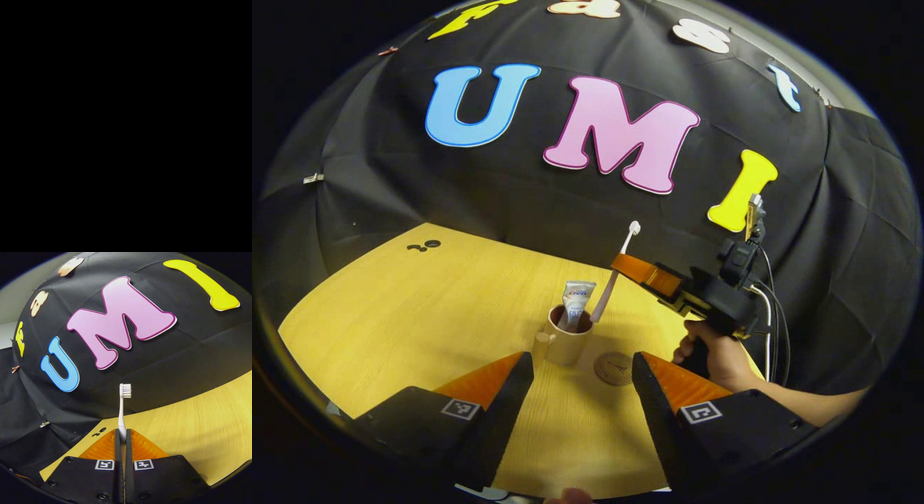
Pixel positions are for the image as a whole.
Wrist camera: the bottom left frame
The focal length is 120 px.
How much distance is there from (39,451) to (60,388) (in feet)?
2.515

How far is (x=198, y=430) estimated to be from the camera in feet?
0.785

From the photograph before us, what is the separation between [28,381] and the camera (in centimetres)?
71.7

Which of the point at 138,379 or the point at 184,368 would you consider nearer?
the point at 184,368

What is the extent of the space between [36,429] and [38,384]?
0.475 meters

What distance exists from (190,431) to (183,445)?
5.6 cm

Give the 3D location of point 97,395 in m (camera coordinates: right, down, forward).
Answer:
(-0.143, 0.104, 0.558)

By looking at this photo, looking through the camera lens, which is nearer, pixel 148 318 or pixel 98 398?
pixel 148 318

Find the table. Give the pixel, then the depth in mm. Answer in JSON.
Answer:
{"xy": [208, 420], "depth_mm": 245}

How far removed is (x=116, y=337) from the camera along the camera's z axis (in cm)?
36.8

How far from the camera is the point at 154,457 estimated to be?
0.229 ft

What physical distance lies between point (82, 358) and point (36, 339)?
392 millimetres

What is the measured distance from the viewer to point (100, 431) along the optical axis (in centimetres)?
61.0

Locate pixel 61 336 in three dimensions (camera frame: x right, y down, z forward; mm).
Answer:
(-290, -219, 425)

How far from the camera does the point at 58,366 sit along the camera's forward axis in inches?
20.72

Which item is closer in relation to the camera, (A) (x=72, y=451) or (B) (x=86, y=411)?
(A) (x=72, y=451)

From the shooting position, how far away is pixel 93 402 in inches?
23.76

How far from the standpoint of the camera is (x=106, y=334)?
0.370 meters

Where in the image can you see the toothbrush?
(121, 420)
